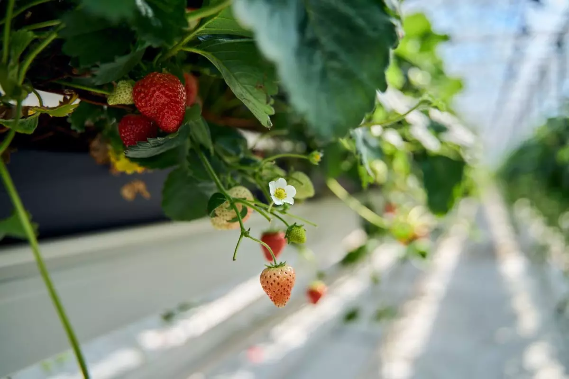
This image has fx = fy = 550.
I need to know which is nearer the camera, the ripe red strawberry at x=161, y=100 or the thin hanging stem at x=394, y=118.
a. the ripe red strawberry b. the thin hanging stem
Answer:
a
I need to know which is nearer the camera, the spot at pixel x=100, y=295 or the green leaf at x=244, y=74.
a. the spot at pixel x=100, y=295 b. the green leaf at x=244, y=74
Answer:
b
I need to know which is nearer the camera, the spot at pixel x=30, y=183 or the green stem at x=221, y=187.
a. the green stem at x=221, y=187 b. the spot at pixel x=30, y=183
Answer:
a
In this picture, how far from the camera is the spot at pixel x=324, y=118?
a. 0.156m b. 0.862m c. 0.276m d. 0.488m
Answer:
c
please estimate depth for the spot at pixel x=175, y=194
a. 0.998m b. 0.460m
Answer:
b
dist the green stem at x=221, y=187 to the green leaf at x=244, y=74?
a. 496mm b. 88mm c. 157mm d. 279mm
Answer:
b
